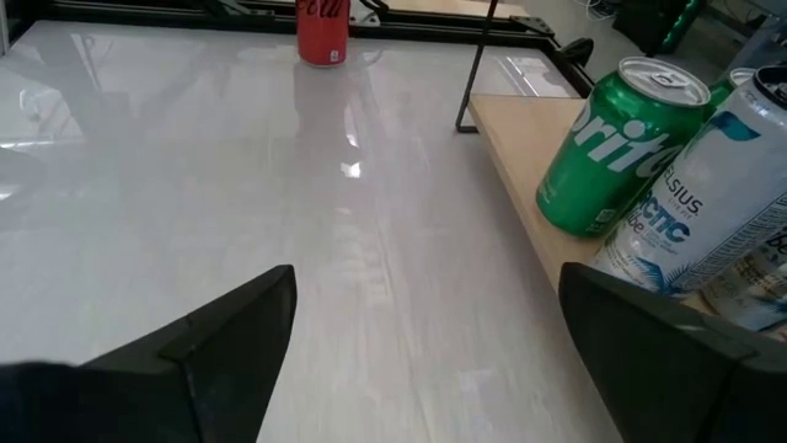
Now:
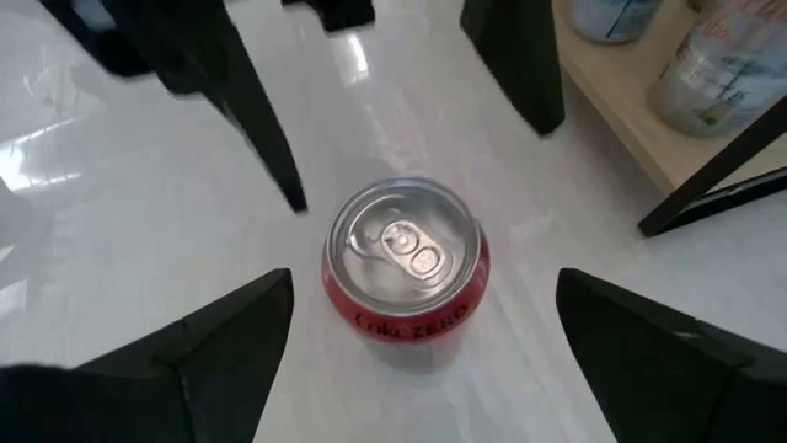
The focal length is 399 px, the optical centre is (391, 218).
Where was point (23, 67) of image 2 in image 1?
out of view
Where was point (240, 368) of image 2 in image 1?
on the gripper
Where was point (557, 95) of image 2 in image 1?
moved
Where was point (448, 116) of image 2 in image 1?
[438, 340]
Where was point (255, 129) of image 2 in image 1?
moved
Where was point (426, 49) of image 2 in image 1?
[429, 250]
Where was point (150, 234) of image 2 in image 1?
hidden
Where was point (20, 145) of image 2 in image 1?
out of view
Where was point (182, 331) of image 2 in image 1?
on the gripper
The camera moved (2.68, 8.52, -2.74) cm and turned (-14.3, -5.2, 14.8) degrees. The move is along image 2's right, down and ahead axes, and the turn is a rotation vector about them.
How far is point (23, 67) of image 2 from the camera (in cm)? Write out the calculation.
Same point in image 1: out of view, so can't triangulate
Depth ≈ 40.8 cm
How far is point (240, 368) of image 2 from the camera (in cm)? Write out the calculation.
Same point in image 1: it moves with the camera, so can't triangulate
Depth ≈ 7.3 cm
